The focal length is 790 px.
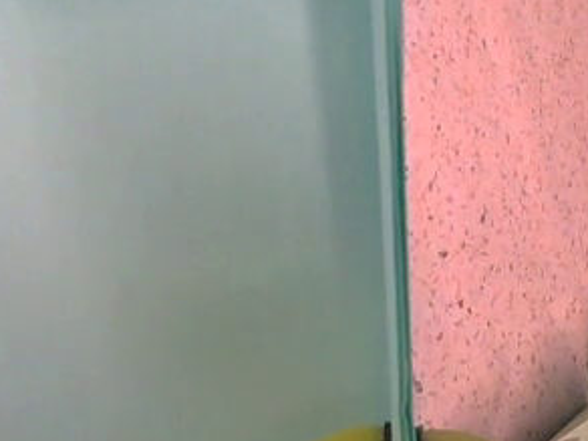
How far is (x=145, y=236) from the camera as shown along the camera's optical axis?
0.601 feet

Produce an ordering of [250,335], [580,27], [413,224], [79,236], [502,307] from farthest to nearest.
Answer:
1. [580,27]
2. [502,307]
3. [413,224]
4. [250,335]
5. [79,236]

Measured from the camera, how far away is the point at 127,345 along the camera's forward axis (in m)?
0.178

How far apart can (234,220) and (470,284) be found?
0.404ft

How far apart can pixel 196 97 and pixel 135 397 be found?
0.070 metres

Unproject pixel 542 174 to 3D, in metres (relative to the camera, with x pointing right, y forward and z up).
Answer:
(0.110, 0.339, 0.020)

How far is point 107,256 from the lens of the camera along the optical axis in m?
0.177

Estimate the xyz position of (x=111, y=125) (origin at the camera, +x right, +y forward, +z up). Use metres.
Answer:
(-0.040, 0.180, 0.021)

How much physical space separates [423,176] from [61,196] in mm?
137

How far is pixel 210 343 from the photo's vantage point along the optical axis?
0.189 m

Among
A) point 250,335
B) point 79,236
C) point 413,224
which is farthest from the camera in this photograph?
point 413,224

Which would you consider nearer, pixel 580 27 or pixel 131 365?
pixel 131 365

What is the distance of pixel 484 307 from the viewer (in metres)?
0.294

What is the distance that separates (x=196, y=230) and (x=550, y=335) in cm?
20.0

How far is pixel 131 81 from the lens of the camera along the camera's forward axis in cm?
18.3

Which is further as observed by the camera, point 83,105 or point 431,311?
point 431,311

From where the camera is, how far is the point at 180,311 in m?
0.186

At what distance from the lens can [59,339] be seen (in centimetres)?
16.9

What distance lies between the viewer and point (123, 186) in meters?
0.181

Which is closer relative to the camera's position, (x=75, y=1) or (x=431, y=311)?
(x=75, y=1)

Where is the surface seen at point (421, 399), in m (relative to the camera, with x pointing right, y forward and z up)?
(0.042, 0.260, -0.059)

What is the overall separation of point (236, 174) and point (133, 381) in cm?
5.4

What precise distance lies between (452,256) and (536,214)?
0.235 ft
